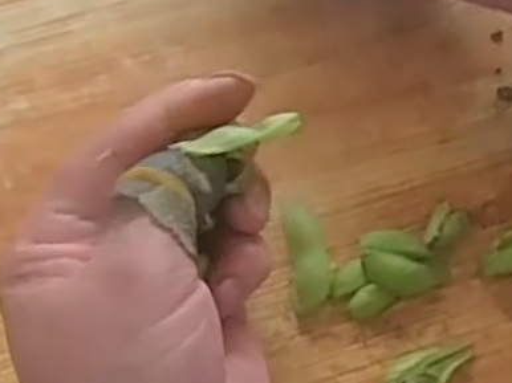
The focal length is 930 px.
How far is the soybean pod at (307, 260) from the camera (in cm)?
31.3
